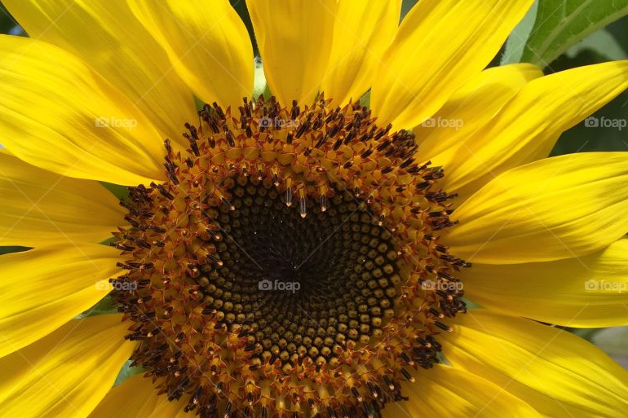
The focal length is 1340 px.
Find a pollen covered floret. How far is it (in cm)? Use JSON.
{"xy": [289, 270], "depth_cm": 27.2}
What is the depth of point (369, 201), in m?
0.258
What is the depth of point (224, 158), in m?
0.254
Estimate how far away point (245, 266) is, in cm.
27.0
